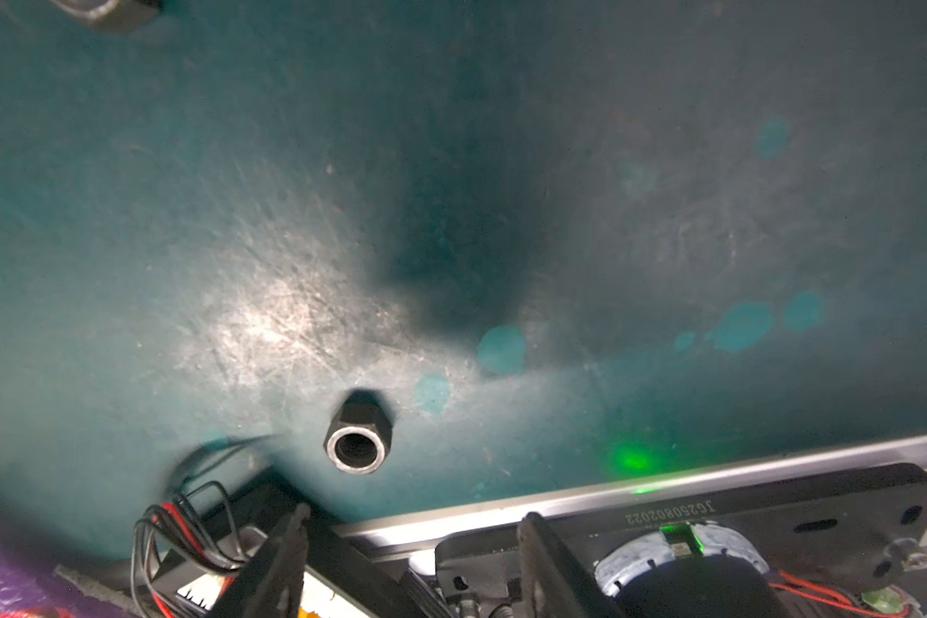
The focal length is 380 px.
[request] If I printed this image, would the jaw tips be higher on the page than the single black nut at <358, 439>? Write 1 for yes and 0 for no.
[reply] 0.
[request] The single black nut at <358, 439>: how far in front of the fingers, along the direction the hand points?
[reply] 4.1cm.
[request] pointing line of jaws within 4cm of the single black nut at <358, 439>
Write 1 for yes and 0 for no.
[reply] 1
